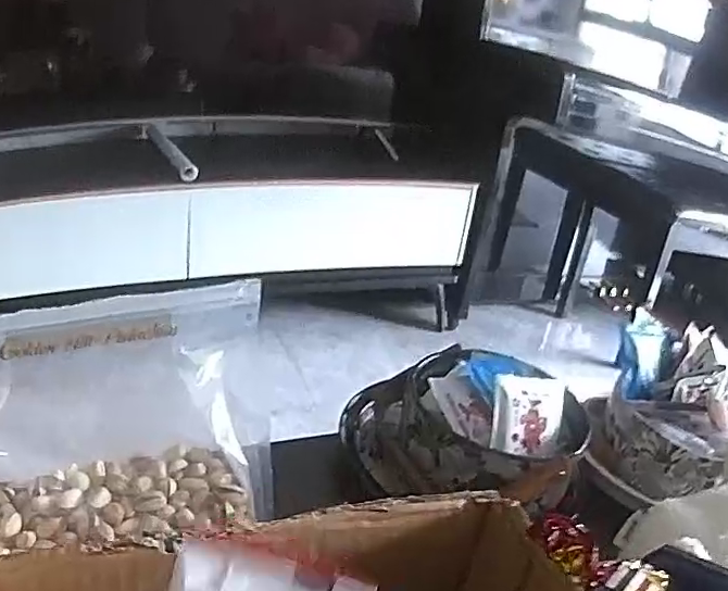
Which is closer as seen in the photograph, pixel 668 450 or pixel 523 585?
pixel 523 585

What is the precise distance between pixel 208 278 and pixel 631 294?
4.334 feet

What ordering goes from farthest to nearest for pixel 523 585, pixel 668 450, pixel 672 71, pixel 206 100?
pixel 672 71 → pixel 206 100 → pixel 668 450 → pixel 523 585

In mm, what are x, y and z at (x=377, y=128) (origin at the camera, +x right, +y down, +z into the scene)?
(45, -432, 1691)

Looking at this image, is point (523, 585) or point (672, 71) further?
point (672, 71)

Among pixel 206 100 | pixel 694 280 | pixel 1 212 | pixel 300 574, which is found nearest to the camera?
pixel 300 574

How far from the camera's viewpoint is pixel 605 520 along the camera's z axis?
0.510 metres

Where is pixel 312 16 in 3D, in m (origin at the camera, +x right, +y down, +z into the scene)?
(-0.093, -0.673, 1.500)

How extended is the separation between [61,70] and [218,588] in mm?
1437

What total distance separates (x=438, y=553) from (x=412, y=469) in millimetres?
193

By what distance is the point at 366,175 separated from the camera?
56.82 inches

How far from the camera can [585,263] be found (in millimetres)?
1914

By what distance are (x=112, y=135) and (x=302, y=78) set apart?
46.4cm

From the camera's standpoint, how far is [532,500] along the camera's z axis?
45.6cm

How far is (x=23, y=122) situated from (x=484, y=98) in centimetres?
103.5

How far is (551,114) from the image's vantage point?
138.5 cm

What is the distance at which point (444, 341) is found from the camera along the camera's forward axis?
1.640 meters

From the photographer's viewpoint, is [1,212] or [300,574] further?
[1,212]

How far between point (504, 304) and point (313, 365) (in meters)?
0.745

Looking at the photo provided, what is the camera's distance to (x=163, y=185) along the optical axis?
1218 mm

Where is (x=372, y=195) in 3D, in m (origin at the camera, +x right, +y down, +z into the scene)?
(0.022, -0.217, 1.428)

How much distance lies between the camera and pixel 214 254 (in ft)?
4.359

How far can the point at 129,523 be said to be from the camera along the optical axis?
0.373m
